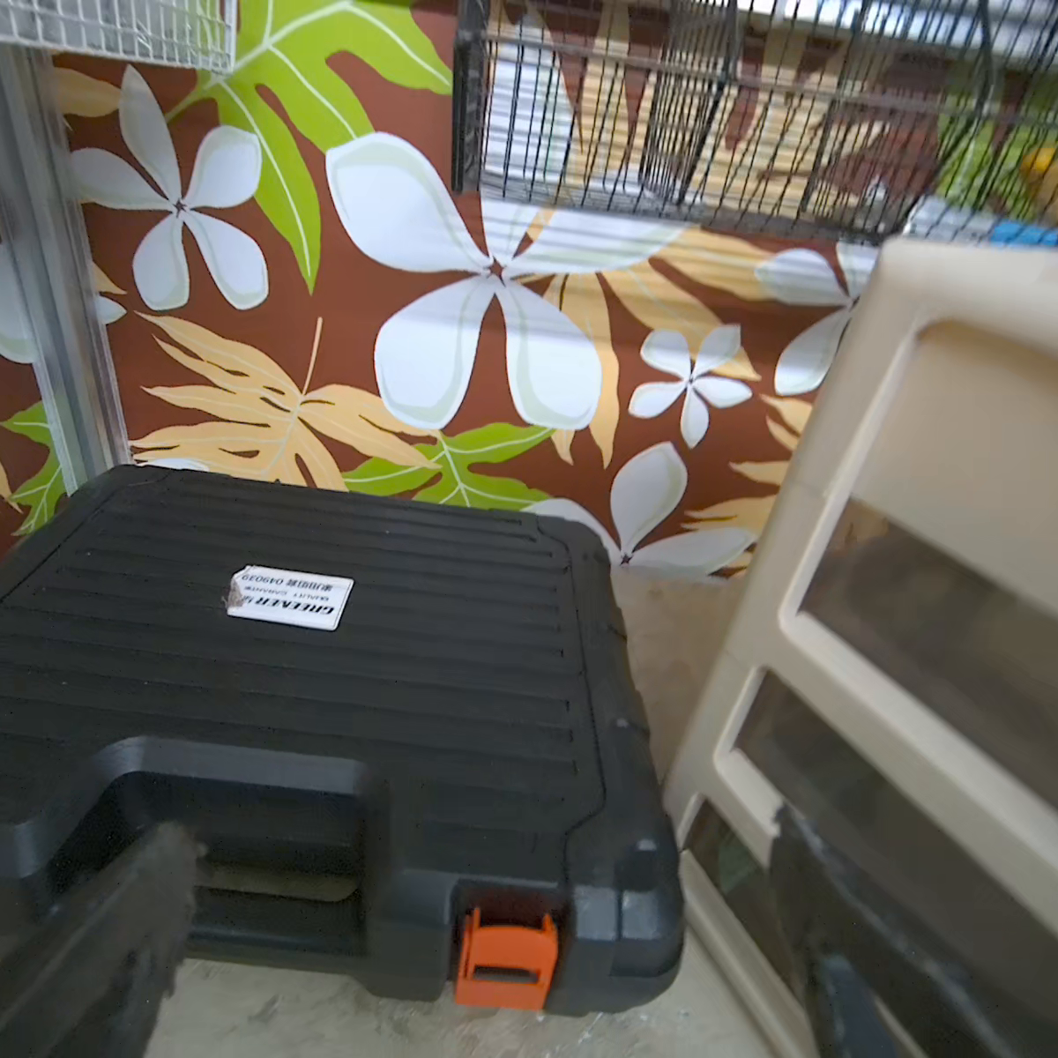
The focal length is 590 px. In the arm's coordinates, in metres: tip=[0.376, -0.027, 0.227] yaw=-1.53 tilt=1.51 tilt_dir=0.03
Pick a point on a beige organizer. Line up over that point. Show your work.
Beige organizer: pixel (1025, 677)
Where the gripper would land: below the picture
Offset right in the picture ≈ 0.157 m
Offset up in the picture ≈ 0.068 m
Picture right, in the arm's axes = (cos(yaw), sin(yaw)) = (cos(-1.53), sin(-1.53)) = (0.041, -0.999)
Picture up, in the arm's axes = (-sin(yaw), cos(yaw)) = (0.999, 0.041)
Move = offset right × picture right + offset up × picture up = 0.157 × (0.041, -0.999) + 0.068 × (0.999, 0.041) = (0.074, -0.154) m
Target = tip + move = (0.376, -0.027) + (0.074, -0.154) = (0.450, -0.181) m
Length of the move = √(0.074² + (-0.154)²) = 0.171 m
Lined up before the move (within 0.02 m)? 0.171 ≥ 0.02, so no
